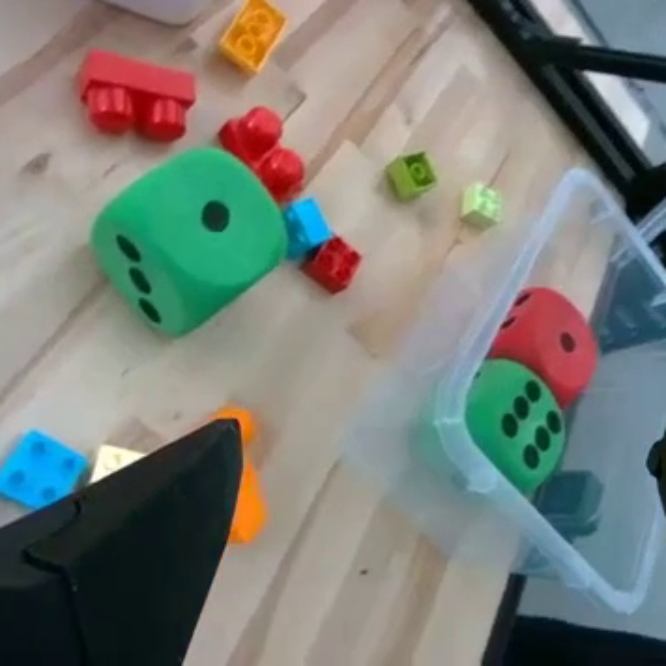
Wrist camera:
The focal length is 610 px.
If the small green block at x=481, y=197 tows the green die at x=189, y=232 behind it, which way is the pair heading in the image, left or right? right
If the photo were rotated 180 degrees, would the small green block at x=481, y=197 be to the left or right of the green die at x=189, y=232? left
If they were matching objects, which would take up more pixels in this wrist-camera shot, the green die at x=189, y=232 or the small green block at x=481, y=197? the green die
